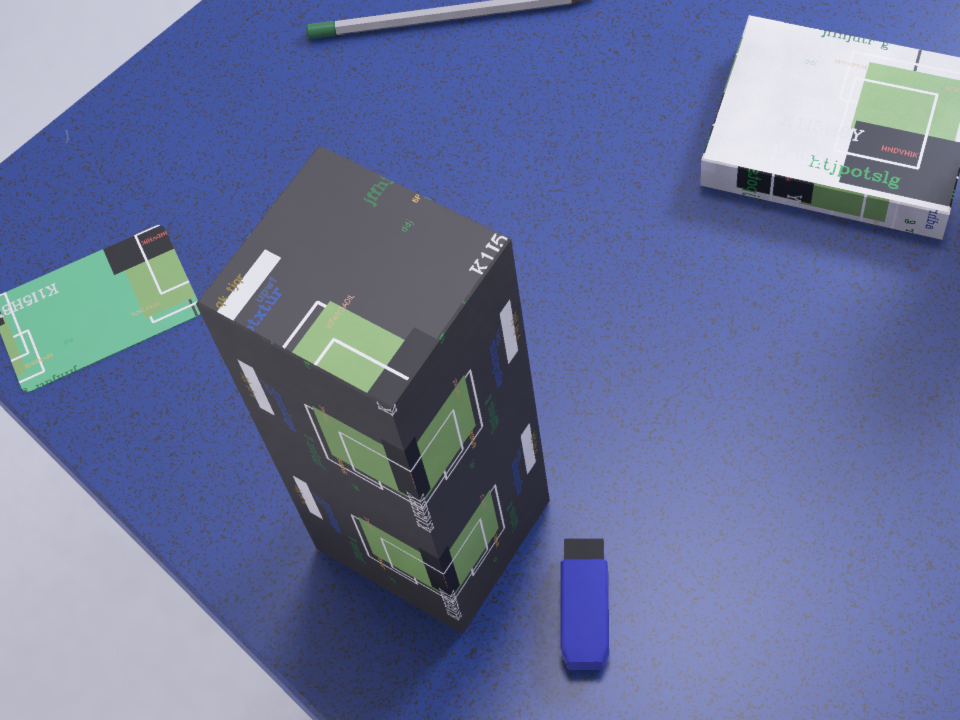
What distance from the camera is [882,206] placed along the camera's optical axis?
0.73 meters

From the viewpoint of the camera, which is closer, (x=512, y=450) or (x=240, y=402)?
(x=512, y=450)

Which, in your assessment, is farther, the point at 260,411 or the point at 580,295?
the point at 580,295

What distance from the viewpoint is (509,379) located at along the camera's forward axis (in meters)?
0.58

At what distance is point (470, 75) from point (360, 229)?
11.74 inches

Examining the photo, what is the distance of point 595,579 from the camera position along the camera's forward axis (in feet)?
2.18

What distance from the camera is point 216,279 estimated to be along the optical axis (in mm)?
518

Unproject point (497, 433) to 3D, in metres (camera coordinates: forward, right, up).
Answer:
(0.593, 0.006, -0.026)

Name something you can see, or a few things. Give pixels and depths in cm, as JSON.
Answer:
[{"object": "plug", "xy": [584, 604], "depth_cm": 66.0}]

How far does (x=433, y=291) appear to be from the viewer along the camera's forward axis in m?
0.51

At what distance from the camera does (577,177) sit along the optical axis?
77.0 cm

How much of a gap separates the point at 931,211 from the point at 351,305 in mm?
317

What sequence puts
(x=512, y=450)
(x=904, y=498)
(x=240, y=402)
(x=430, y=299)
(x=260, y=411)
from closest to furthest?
(x=430, y=299) < (x=260, y=411) < (x=512, y=450) < (x=904, y=498) < (x=240, y=402)

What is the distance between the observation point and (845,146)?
2.423 ft

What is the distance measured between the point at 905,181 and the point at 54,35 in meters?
1.36

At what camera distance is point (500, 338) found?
1.802 feet

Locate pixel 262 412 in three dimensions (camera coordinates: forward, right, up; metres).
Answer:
(0.573, -0.074, -0.018)

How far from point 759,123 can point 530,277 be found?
122 mm
